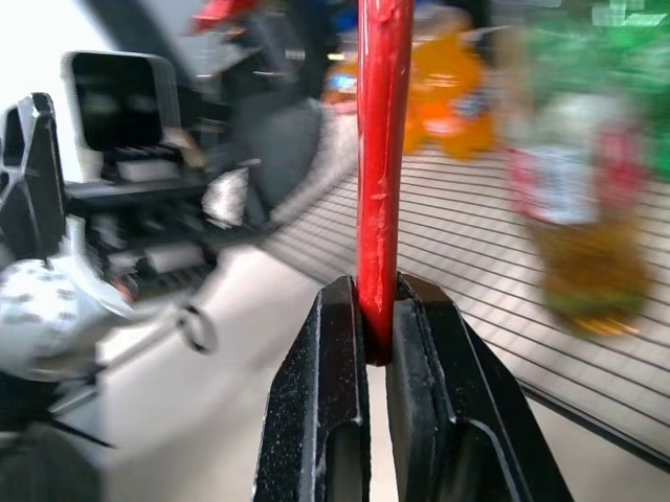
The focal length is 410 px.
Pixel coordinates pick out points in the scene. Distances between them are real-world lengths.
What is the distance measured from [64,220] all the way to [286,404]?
14.4 cm

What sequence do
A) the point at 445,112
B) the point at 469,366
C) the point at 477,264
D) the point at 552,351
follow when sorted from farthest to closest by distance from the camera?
the point at 445,112 → the point at 477,264 → the point at 552,351 → the point at 469,366

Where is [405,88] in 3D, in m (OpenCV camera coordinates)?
(0.012, -0.026, 0.067)

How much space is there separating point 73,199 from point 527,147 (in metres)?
0.182

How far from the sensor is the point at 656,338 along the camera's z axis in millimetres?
193

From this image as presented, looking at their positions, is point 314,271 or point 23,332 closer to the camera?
point 23,332

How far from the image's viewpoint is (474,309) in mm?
253

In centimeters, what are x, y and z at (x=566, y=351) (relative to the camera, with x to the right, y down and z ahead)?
(12.1, 5.3, 20.9)

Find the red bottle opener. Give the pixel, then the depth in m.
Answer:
[381,177], 0.070 m

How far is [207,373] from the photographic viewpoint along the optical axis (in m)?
0.319

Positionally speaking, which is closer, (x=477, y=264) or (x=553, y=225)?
(x=553, y=225)

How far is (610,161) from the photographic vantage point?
0.506 feet

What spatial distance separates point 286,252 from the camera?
0.410 m

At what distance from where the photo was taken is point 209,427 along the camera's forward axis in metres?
0.275

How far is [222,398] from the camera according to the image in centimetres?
29.1

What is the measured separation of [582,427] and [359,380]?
16.6cm

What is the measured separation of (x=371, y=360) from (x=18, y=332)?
0.783 ft

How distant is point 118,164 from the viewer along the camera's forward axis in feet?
0.585
